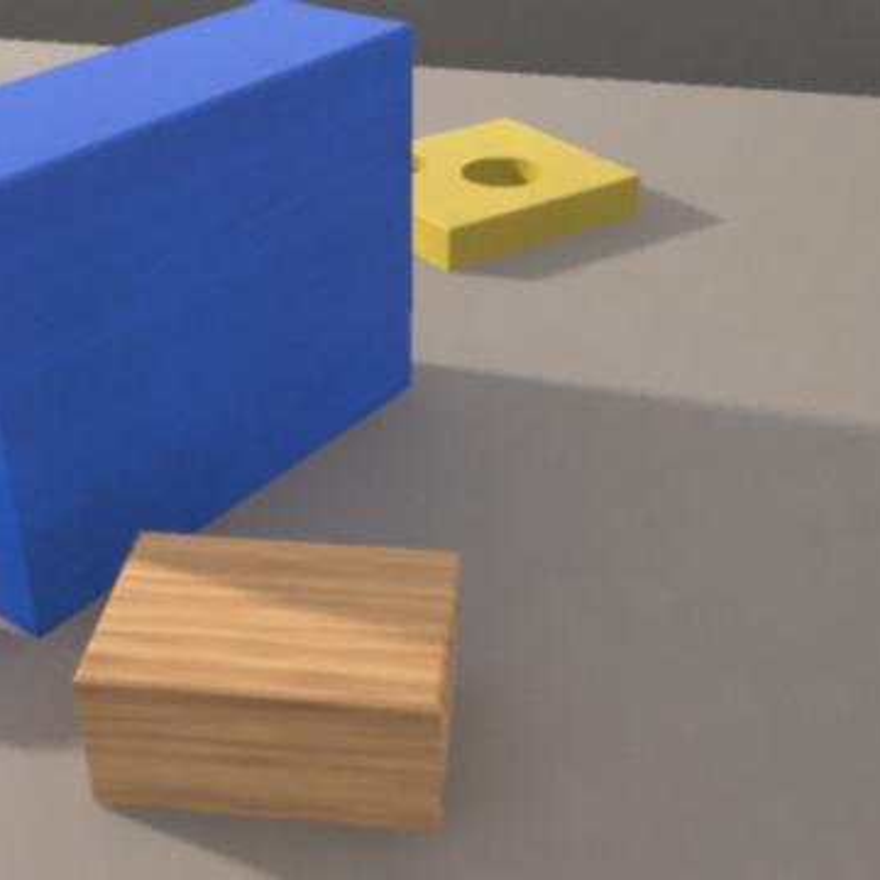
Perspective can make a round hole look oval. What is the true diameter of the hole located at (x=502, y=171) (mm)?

24

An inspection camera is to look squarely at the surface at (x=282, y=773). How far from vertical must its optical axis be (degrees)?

90

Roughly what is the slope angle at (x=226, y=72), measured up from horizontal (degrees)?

0

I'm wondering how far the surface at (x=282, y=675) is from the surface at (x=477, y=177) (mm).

239

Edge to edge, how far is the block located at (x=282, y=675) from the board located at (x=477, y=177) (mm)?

155

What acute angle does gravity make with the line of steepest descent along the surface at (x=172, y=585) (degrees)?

90

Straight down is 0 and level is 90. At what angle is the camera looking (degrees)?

58

